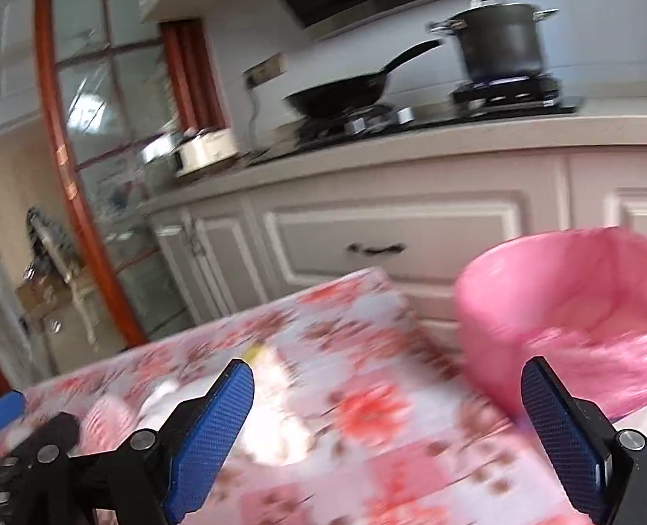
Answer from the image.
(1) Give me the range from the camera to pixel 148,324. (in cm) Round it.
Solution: It's roughly 168 cm from the lens.
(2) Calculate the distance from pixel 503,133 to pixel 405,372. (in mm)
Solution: Somewhere around 345 mm.
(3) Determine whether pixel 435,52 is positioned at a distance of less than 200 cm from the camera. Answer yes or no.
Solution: Yes
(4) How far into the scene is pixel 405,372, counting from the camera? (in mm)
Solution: About 361 mm from the camera.
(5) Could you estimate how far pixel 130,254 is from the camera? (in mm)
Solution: The camera is 1607 mm from pixel 130,254.
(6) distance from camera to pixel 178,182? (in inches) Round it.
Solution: 63 in or so.
